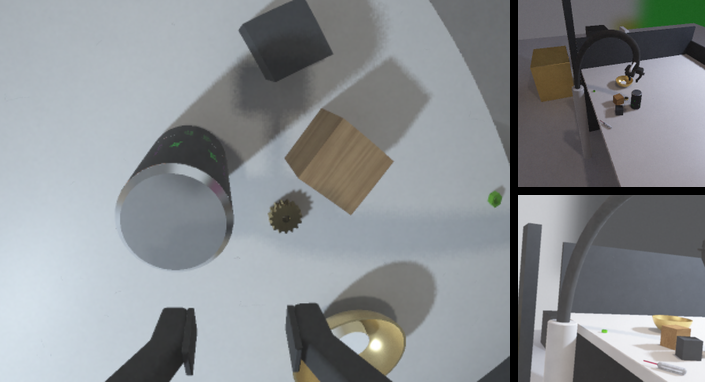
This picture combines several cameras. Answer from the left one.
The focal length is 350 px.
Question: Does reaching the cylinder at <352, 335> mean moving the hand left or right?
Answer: right

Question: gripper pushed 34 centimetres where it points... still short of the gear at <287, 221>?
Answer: No.

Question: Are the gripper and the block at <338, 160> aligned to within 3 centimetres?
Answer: No.

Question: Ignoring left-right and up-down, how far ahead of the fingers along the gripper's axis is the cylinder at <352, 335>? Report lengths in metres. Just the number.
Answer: 0.170

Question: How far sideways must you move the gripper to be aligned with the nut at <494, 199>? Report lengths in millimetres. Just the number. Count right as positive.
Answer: 293

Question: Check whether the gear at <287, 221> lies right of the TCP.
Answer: Yes.

